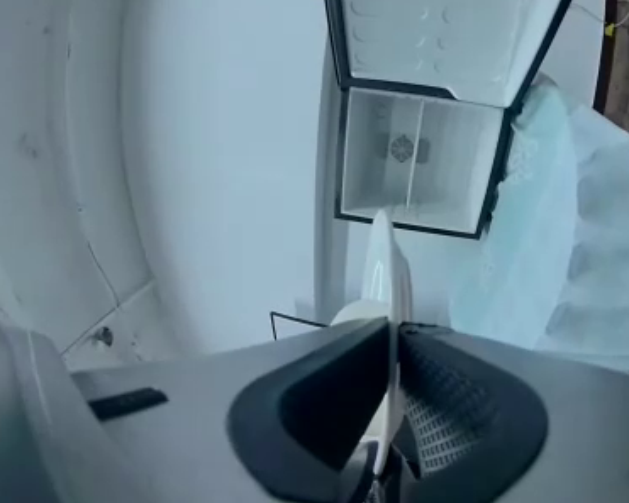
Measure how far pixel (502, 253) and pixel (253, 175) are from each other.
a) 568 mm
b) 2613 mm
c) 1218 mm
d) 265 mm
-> c) 1218 mm
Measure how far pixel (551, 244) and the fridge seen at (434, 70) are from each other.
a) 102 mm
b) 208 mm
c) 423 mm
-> c) 423 mm
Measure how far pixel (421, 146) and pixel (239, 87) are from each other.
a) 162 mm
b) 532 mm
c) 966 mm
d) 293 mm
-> c) 966 mm
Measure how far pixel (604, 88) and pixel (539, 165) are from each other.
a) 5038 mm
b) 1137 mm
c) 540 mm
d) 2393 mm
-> b) 1137 mm
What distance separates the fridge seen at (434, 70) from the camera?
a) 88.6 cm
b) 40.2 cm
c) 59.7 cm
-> b) 40.2 cm
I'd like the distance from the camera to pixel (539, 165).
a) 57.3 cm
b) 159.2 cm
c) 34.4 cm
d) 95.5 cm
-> c) 34.4 cm
